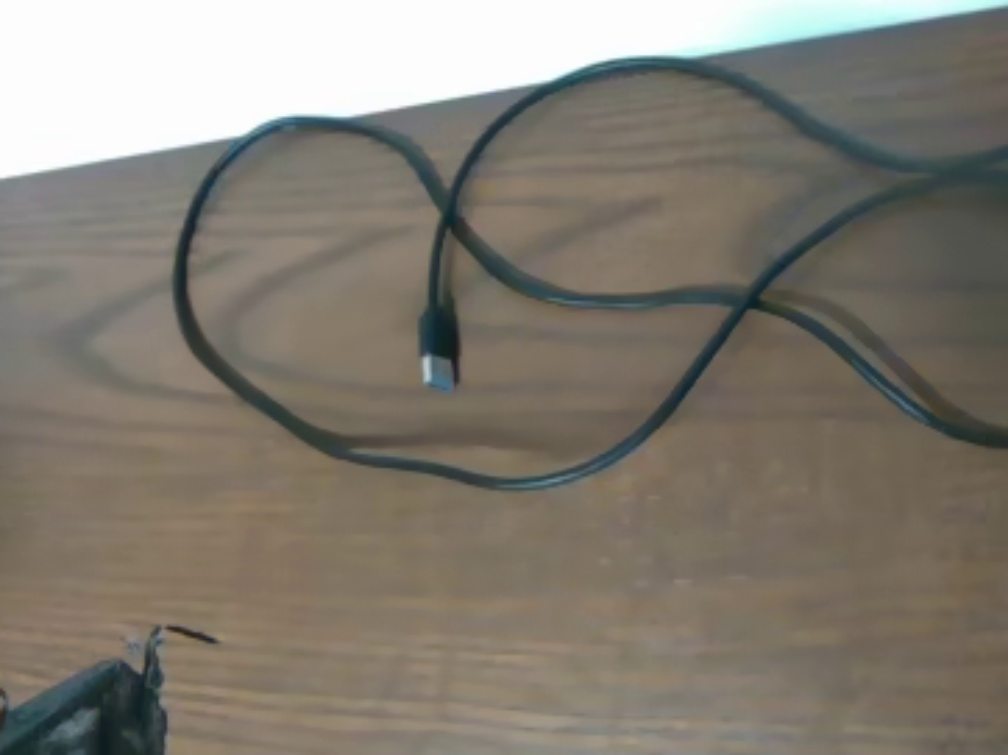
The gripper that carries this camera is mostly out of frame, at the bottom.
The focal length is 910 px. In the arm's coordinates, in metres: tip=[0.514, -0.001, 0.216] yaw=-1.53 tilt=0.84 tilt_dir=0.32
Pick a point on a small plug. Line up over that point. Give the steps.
Small plug: at (438, 330)
Where the gripper would land: (781, 749)
Offset right in the picture ≈ -0.124 m
Offset up in the picture ≈ 0.160 m
Picture right, in the arm's axes = (cos(yaw), sin(yaw)) = (cos(-1.53), sin(-1.53)) = (0.041, -0.999)
Picture up, in the arm's axes = (-sin(yaw), cos(yaw)) = (0.999, 0.041)
Move = offset right * picture right + offset up * picture up = -0.124 * (0.041, -0.999) + 0.160 * (0.999, 0.041) = (0.155, 0.130) m
Target = tip + move = (0.514, -0.001) + (0.155, 0.130) = (0.669, 0.129) m
Length of the move = sqrt(0.155^2 + 0.130^2) = 0.202 m
Lined up already (within 0.02 m)? 0.202 >= 0.02, so no
